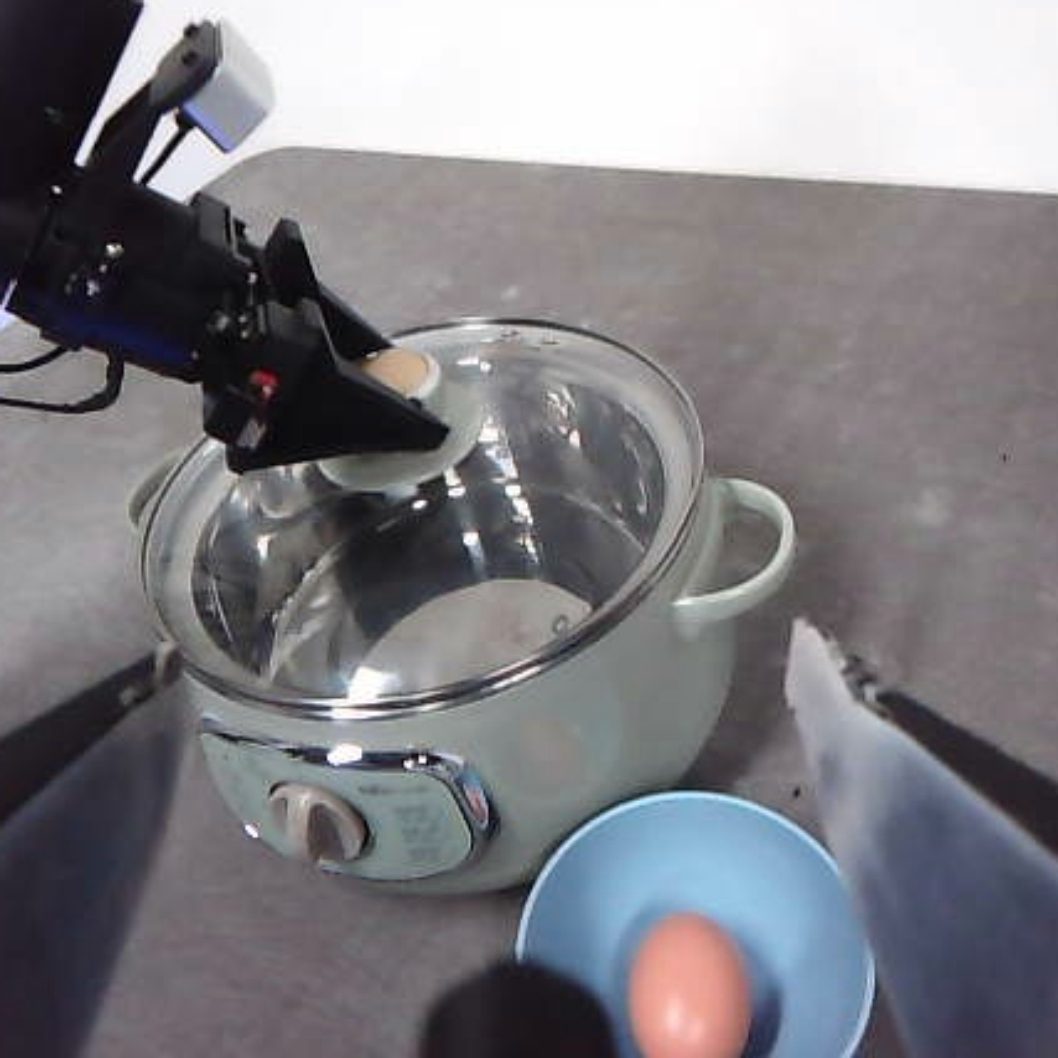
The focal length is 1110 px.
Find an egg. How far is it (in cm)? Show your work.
Location: (695, 984)
Edge pixels: (628, 984), (751, 984)
Size in the image = 751 - 628 = 123 px
True size: about 4.3 cm
Distance from the camera = focal length * true size / size in the image = 1110 * 4.3 / 123 = 38.8 cm
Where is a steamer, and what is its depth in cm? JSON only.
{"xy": [605, 712], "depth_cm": 40.4}
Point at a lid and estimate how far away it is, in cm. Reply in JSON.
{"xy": [506, 486], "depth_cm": 53.7}
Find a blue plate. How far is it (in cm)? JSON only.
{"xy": [581, 920], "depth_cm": 41.6}
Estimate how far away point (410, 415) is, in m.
0.411
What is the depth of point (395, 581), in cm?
54.7
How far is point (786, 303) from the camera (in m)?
0.745
